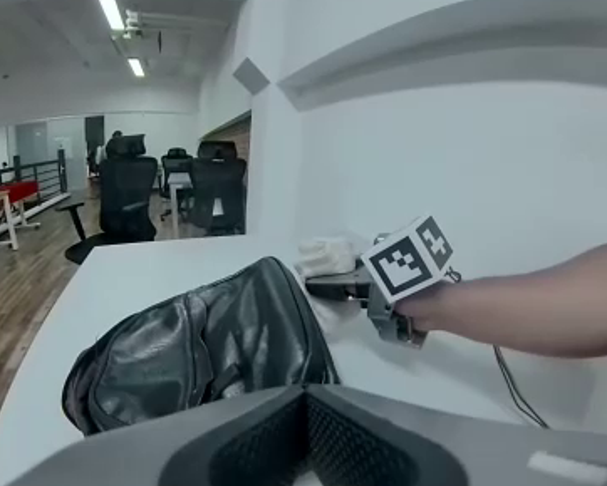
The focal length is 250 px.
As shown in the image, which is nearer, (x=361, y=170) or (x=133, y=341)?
(x=133, y=341)

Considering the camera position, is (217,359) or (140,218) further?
(140,218)

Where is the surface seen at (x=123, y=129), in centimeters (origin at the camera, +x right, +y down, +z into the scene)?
(-378.2, -245.9, 452.5)

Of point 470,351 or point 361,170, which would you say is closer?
point 470,351

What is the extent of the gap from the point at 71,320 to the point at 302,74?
1.358m

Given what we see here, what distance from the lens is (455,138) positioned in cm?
65.4

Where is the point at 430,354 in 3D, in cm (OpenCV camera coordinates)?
(22.3, 19.3, 39.0)

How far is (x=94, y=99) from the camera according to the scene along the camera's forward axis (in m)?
4.056

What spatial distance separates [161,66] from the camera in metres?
4.363

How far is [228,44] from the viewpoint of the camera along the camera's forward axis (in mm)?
2772

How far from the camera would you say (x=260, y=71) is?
1.326m

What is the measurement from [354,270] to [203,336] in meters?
0.215

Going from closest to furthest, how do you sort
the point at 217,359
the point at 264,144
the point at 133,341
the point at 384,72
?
the point at 217,359
the point at 133,341
the point at 384,72
the point at 264,144

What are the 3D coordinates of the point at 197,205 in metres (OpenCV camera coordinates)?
(-0.975, -0.356, 2.233)

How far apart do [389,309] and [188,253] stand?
59.4 cm

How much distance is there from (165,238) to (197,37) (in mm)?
3482

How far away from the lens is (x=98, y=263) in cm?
57.8

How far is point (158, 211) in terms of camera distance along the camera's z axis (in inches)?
159.91

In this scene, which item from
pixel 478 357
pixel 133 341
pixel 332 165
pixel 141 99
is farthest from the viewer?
pixel 141 99

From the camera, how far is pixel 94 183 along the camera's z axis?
15.278 ft

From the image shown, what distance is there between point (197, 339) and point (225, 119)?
3162 mm

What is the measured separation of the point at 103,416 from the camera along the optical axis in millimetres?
178

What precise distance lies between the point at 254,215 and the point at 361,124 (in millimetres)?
1020
